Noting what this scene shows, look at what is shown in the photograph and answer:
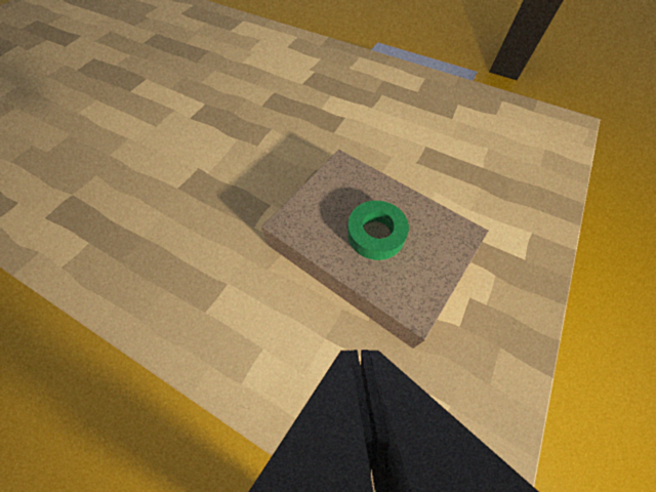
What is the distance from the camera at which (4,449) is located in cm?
105.1

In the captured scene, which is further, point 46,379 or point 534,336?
point 46,379

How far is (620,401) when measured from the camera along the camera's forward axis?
111.6cm

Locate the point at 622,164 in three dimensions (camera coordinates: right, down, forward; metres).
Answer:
(1.622, -0.449, 1.658)

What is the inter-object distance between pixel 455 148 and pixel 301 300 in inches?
12.51

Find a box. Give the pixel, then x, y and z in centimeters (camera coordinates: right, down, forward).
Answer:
[362, 281], at (3.4, 3.5, 29.7)

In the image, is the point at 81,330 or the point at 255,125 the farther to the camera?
the point at 81,330

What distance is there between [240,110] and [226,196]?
0.563 feet

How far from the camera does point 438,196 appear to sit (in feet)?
1.321

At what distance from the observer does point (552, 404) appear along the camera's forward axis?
1112 millimetres

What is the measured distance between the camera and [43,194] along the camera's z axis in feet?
1.331

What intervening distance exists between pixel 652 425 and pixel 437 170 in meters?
1.419

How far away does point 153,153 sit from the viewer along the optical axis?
440 mm

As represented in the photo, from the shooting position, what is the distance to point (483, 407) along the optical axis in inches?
11.26

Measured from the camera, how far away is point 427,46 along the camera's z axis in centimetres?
219.2

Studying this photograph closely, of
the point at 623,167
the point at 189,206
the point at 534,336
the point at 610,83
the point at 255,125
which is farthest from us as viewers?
the point at 610,83

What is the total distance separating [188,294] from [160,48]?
0.506 metres

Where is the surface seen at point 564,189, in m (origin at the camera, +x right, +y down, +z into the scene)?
(0.320, -0.077, 0.408)
